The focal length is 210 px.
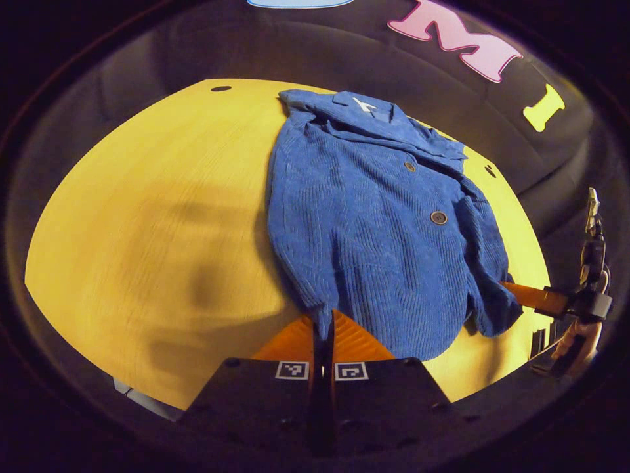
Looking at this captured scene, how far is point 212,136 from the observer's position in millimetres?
254

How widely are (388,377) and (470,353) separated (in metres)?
0.207

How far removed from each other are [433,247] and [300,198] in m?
0.157

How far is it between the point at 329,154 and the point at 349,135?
0.246 ft

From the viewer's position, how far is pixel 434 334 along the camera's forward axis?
0.491ft

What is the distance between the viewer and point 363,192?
23.6 centimetres

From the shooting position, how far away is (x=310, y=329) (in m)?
0.120

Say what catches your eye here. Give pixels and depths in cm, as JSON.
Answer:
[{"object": "blue corduroy buttoned jacket", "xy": [370, 217], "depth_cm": 21.7}, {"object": "yellow wooden counter", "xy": [152, 229], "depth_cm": 16.4}]

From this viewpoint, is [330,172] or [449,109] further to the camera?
[449,109]

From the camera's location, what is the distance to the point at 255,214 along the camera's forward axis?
0.199 m

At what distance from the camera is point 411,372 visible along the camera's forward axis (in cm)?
6.2

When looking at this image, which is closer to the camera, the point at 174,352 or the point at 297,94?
the point at 174,352

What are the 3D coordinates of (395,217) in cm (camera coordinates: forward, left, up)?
(22.1, -9.0, 2.4)

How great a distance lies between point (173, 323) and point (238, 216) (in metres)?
0.128

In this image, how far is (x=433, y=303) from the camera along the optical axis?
0.167 meters

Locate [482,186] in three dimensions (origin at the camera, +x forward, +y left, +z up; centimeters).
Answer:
(38.5, -41.6, 14.4)

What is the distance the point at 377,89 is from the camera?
44.4cm

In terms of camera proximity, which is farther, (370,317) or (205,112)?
(205,112)
